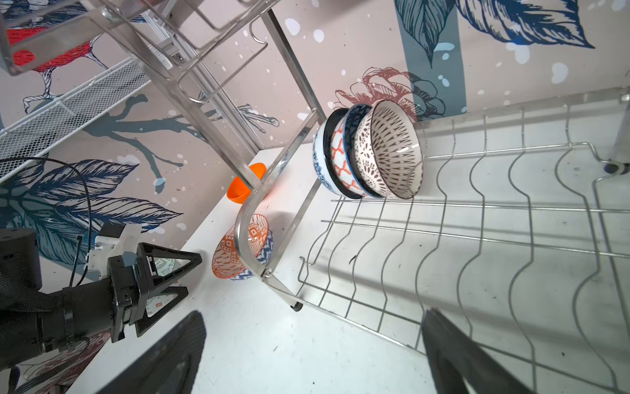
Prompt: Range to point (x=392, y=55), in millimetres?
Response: 414 mm.

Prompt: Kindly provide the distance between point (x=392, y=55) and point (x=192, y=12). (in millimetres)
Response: 500 mm.

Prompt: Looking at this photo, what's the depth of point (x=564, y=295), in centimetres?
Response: 19.1 cm.

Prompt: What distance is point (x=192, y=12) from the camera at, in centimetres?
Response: 54.5 cm.

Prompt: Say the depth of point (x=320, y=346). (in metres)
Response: 0.263 m.

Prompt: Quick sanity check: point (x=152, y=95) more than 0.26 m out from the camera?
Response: Yes.

